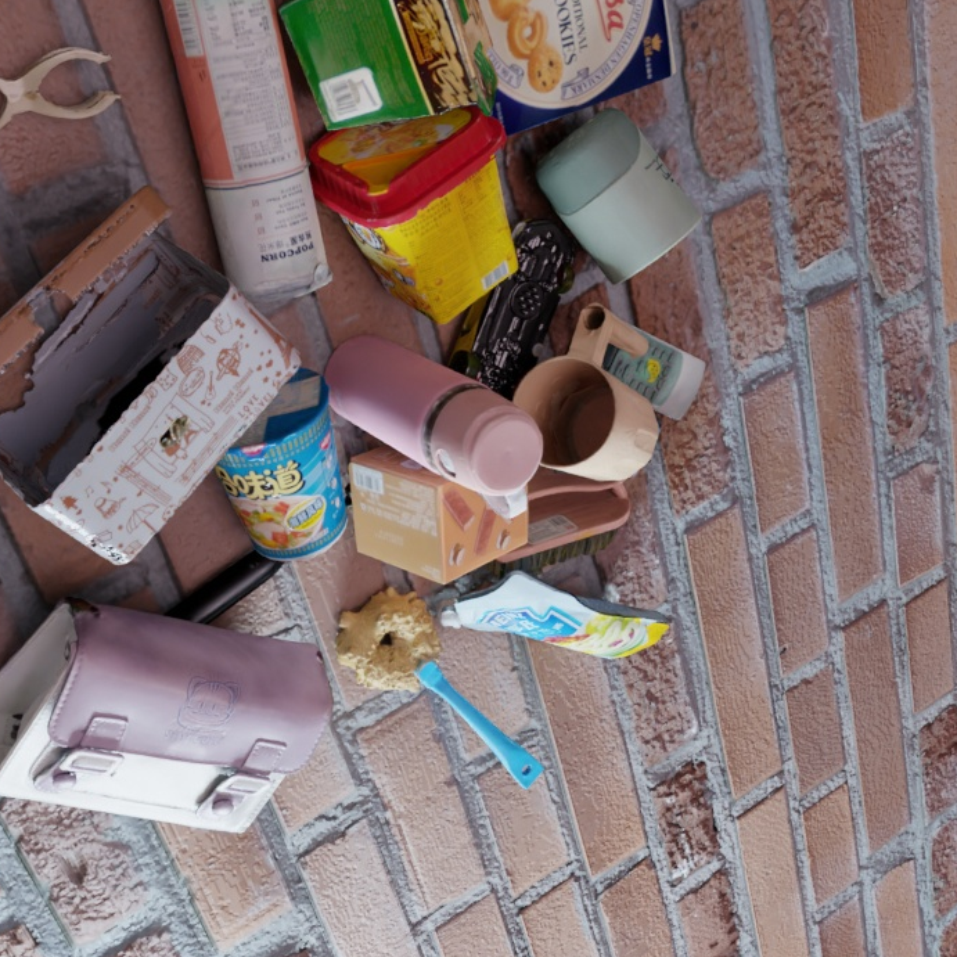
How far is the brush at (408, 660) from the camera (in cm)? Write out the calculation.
Edges: (383, 589), (526, 789)
Physical size across the view ≈ 20.1 cm
Size in pixels = sqrt((526 - 383)^2 + (789 - 589)^2) = 246 px
Focal length ≈ 1270 px
Distance = focal length * physical size / size in pixels = 1270 * 20.1 / 246 = 103.8 cm
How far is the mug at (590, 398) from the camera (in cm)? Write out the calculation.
Edges: (592, 302), (592, 481)
Physical size across the view ≈ 13.6 cm
Size in pixels = 481 - 302 = 179 px
Distance = focal length * physical size / size in pixels = 1270 * 13.6 / 179 = 96.5 cm
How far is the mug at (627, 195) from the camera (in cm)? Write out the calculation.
Edges: (567, 135), (660, 259)
Physical size across the view ≈ 11.5 cm
Size in pixels = sqrt((660 - 567)^2 + (259 - 135)^2) = 155 px
Distance = focal length * physical size / size in pixels = 1270 * 11.5 / 155 = 94.2 cm
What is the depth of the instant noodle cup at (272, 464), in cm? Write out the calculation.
Edges: (298, 367), (298, 559)
Physical size across the view ≈ 13.2 cm
Size in pixels = 559 - 367 = 192 px
Distance = focal length * physical size / size in pixels = 1270 * 13.2 / 192 = 87.3 cm
